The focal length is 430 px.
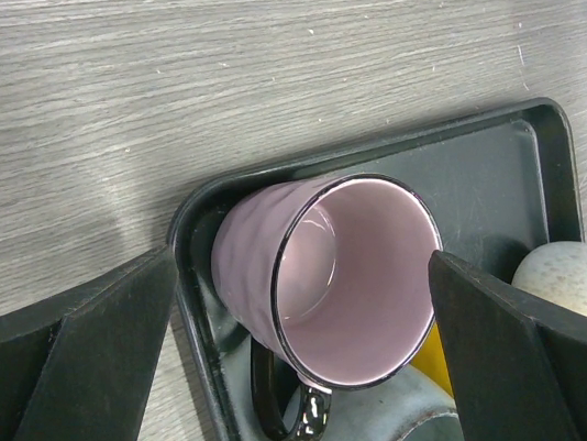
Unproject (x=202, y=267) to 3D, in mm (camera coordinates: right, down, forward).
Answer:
(-48, 25, 230)

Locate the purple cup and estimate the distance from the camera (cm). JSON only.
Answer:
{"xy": [324, 272], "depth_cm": 25.9}

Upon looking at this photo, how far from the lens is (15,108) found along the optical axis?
0.617ft

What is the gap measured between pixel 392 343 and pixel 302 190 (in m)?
0.08

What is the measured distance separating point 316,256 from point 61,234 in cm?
13.4

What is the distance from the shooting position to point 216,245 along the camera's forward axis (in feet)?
0.72

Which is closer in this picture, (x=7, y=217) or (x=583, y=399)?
(x=583, y=399)

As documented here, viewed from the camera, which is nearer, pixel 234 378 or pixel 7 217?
pixel 7 217

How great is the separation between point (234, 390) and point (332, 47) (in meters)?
0.21

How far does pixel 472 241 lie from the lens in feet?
1.09

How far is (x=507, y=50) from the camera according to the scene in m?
0.34

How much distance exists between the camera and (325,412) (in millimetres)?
181

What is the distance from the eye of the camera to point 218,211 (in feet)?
0.77

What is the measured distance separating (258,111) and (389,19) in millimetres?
119

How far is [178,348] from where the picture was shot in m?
0.23

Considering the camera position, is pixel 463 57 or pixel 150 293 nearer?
pixel 150 293

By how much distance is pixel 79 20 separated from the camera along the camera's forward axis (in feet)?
0.65

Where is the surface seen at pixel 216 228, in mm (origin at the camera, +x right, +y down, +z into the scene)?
(-41, 4, 233)
